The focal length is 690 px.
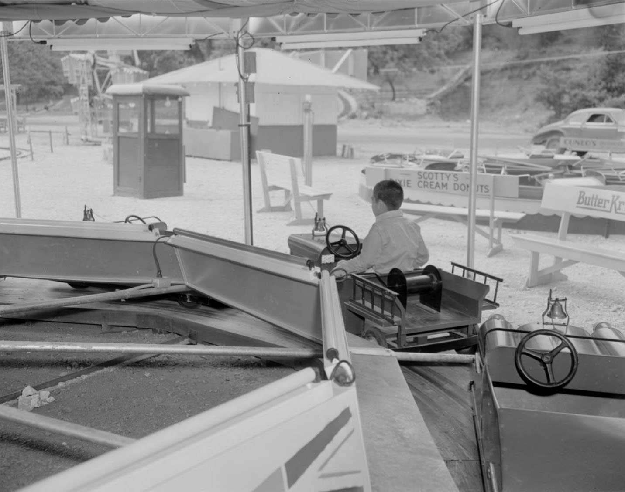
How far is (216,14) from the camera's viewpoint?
19.5 feet

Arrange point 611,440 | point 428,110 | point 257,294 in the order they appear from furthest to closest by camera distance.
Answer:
point 428,110 → point 257,294 → point 611,440

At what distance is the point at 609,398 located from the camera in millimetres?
3809

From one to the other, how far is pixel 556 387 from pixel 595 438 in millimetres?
390

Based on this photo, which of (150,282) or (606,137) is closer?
(150,282)

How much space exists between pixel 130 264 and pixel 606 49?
43734 millimetres

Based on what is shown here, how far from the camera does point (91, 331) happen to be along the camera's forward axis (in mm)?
5844

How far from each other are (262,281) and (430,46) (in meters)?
46.8

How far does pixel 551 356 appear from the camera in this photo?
11.1 ft

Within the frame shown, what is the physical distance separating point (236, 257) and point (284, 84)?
12275 mm

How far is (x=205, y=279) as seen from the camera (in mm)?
5383

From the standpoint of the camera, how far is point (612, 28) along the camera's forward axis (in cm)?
4234

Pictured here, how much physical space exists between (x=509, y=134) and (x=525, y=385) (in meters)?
32.1

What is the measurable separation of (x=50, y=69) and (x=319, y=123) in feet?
43.6

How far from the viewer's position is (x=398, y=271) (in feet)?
16.2

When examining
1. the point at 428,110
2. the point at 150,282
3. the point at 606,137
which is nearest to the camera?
the point at 150,282

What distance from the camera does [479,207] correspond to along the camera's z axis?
1112 cm

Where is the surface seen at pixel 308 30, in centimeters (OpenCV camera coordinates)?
(-4, -239, 763)

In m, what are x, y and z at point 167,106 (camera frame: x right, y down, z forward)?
(-2.79, -2.69, 13.28)

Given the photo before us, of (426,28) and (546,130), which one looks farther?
(546,130)

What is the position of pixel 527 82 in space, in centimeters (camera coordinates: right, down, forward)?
(1352, -1031, 4350)

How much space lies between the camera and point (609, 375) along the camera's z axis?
3807 mm

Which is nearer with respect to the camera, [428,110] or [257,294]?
[257,294]
